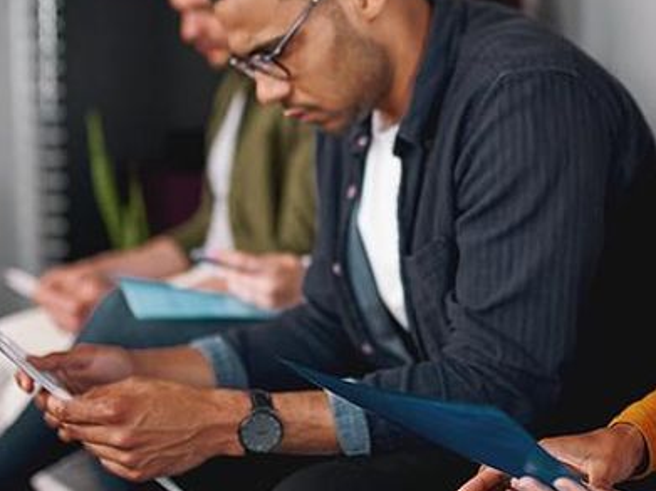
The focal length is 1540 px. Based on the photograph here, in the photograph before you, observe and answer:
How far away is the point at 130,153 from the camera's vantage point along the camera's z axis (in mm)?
7660

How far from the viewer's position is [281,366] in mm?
2038

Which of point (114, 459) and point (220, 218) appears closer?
point (114, 459)

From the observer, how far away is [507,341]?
1.63 m

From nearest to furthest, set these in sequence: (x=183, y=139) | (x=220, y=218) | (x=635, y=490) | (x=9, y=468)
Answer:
(x=635, y=490)
(x=9, y=468)
(x=220, y=218)
(x=183, y=139)

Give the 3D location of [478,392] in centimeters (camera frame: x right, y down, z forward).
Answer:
(16, 15, 162)

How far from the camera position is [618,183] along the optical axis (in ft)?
5.57

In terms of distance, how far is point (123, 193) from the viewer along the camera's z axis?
7292 mm

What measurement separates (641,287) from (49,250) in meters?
4.75

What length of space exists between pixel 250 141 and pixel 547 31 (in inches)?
41.9

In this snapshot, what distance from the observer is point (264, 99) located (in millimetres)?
1858

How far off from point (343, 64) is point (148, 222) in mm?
4889

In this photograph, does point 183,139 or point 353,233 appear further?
point 183,139

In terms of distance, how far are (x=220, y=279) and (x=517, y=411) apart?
95 centimetres

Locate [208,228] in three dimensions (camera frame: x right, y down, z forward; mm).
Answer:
(-241, -35, 3154)

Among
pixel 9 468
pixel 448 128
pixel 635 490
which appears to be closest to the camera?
pixel 635 490

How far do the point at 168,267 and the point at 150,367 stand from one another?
3.64 feet

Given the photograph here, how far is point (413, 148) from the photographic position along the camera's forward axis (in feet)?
5.94

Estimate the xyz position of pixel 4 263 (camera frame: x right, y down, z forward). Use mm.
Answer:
(-1453, 81, 7034)

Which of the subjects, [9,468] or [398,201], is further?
[9,468]

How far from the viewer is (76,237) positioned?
7486 millimetres

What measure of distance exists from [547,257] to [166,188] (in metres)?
5.12

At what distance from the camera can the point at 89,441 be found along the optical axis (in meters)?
1.68
